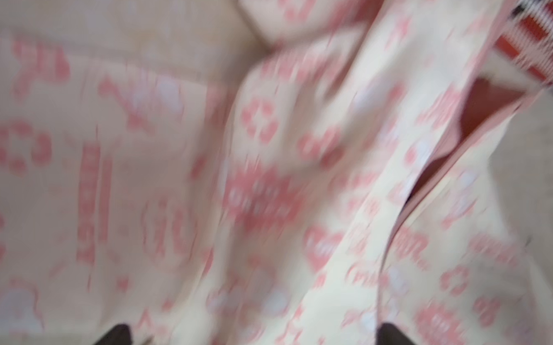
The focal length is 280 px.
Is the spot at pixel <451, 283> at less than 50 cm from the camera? yes
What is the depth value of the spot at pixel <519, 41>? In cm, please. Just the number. 59.6
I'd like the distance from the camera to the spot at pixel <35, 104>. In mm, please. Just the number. 149
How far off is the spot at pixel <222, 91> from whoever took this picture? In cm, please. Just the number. 21.7
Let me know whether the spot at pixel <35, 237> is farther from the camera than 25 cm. no
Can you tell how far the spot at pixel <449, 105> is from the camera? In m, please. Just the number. 0.206
